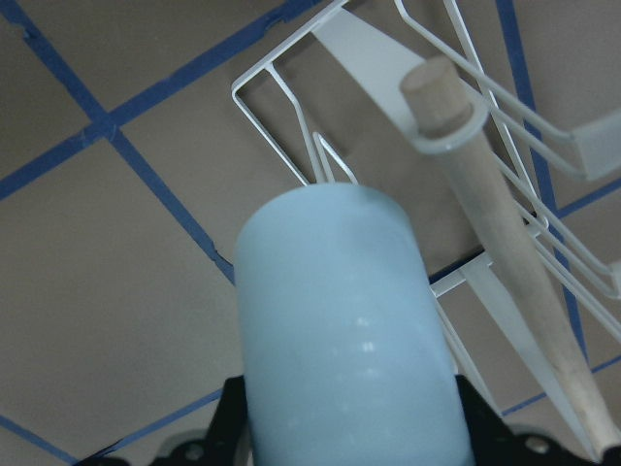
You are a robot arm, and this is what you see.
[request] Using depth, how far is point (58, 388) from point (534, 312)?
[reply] 37cm
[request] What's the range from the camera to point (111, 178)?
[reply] 28cm
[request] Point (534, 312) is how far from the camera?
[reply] 15cm
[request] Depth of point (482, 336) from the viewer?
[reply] 42cm
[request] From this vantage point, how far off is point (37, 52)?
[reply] 23cm
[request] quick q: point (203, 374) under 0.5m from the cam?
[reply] yes
